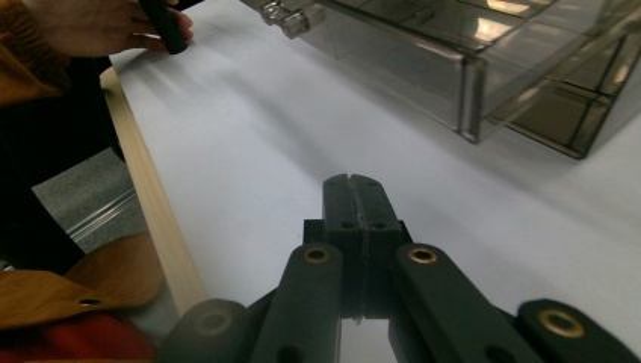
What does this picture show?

A closed black gripper is over a white tabletop with a clear smoky plastic drawer or box at the top right, while a person's hand holds a dark object at the top left.

Kindly provide the distance between the white bench @ 250,152 and the surface at 177,273. (in mm) Leave out the unit.

92

Is the white bench @ 250,152 nearer the camera than the surface at 153,303 is? (Y/N)

Y.

In terms of distance to the camera, which is greater: the surface at 65,70 or the surface at 567,165?

surface at 65,70

Which of the surface at 233,324 and the surface at 365,295 is at the front, depth-wise?

surface at 233,324

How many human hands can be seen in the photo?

There is one human hand in view.

